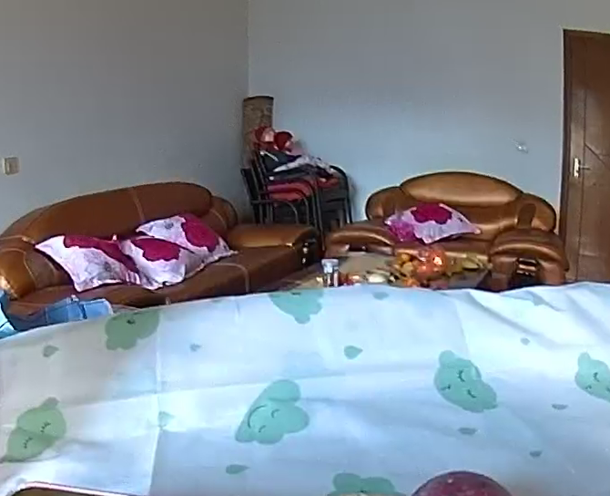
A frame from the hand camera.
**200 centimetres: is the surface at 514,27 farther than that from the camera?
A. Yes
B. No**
A. Yes

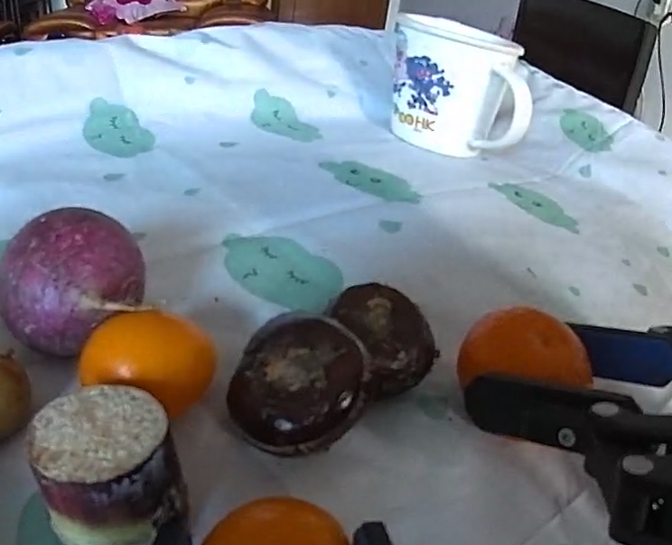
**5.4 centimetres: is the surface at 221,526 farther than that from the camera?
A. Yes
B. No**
A. Yes

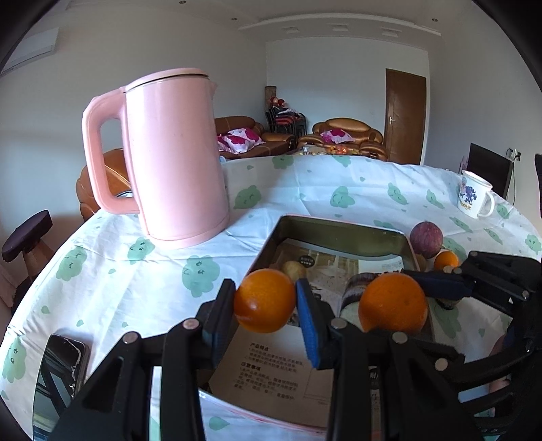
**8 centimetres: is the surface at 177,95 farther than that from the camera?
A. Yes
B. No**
A. Yes

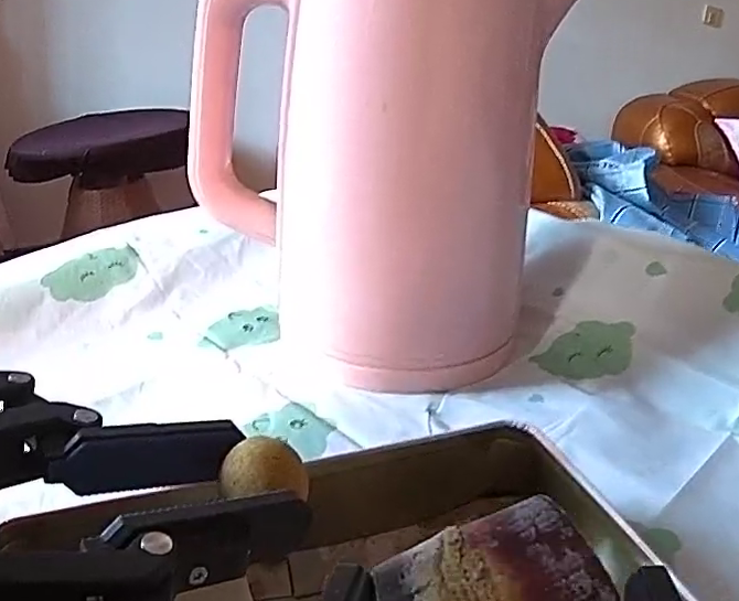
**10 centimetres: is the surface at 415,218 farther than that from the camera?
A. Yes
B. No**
A. Yes

